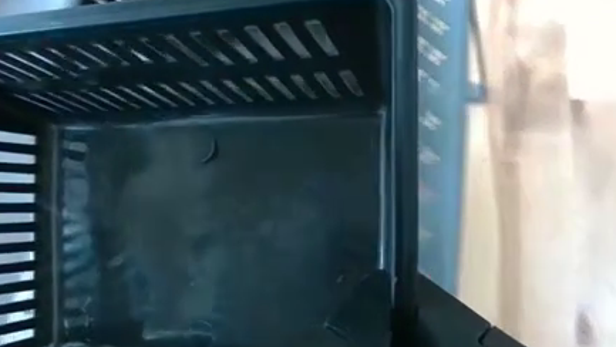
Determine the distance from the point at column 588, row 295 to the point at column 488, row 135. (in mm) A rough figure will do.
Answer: 122
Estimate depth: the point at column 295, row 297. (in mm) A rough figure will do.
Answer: 176
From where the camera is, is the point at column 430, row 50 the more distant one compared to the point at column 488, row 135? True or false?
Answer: False
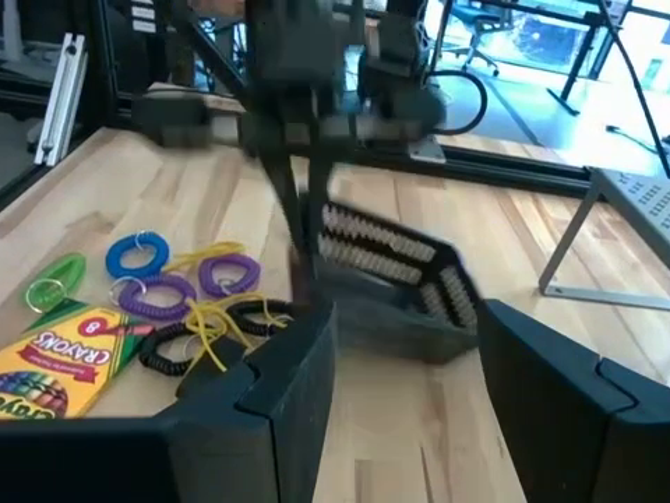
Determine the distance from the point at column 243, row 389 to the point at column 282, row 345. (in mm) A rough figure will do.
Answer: 16
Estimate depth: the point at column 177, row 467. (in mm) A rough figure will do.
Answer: 36
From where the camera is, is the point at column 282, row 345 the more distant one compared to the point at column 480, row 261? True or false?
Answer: False
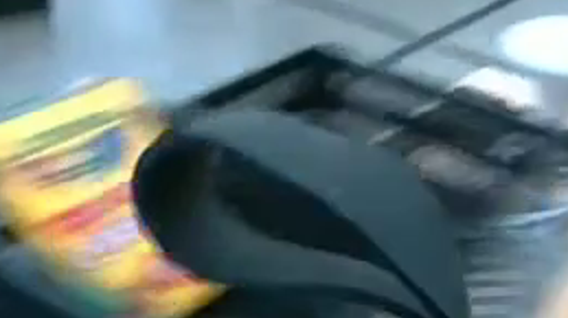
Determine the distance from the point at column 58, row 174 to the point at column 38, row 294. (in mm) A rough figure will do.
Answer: 47
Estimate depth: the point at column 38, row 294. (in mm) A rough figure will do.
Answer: 281
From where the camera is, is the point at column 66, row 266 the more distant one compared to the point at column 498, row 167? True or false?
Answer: False
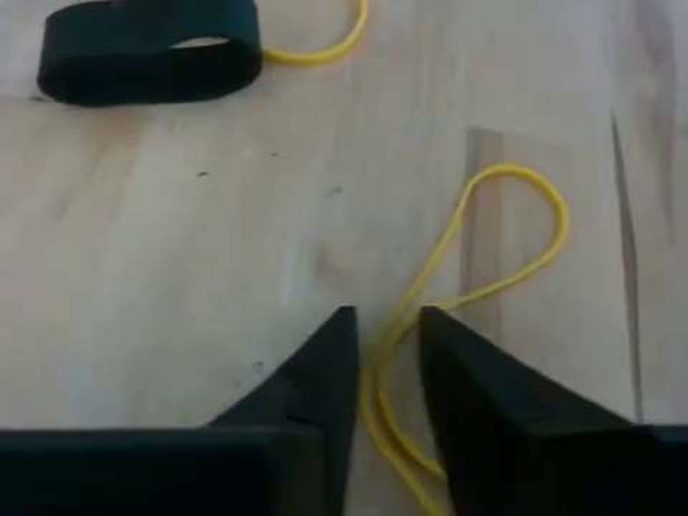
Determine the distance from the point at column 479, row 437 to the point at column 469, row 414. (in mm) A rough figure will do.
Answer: 4
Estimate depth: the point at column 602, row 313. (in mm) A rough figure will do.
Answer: 102
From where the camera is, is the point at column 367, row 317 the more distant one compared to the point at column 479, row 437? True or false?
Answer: True
